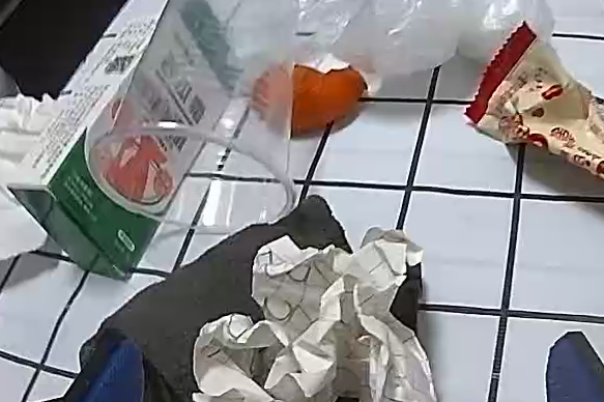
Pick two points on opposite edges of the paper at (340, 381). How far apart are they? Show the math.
Physical span ~ 5.4 cm
Edge pixels: (193, 395), (431, 373)
Span in pixels = sqrt((431 - 193)**2 + (395 - 373)**2) = 239 px
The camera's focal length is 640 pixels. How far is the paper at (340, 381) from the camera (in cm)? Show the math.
Depth = focal length * physical span / span in pixels = 640 * 5.4 / 239 = 14.5 cm
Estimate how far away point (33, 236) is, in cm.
23.1
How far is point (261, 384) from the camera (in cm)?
14.0
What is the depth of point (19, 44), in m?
0.66
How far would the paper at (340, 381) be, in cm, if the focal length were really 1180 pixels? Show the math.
Depth = focal length * physical span / span in pixels = 1180 * 5.4 / 239 = 26.7 cm
